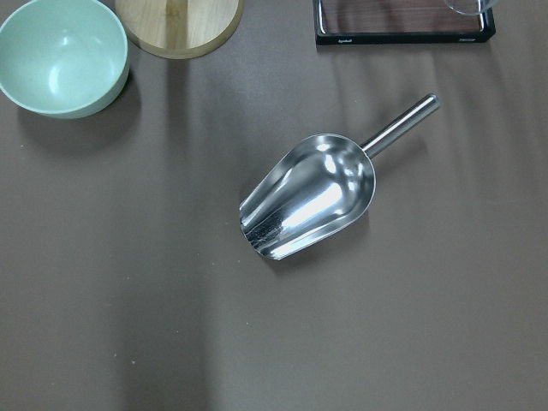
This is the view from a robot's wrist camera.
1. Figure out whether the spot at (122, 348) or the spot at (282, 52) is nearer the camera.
The spot at (122, 348).
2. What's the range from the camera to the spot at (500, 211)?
44 centimetres.
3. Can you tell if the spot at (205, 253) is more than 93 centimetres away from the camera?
No.
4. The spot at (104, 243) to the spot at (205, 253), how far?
11 centimetres.
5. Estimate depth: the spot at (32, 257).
41 centimetres.
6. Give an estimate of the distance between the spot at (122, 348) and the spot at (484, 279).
38 centimetres.
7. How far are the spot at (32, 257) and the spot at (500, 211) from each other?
51 centimetres.
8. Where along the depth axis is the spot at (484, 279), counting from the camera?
42 centimetres.
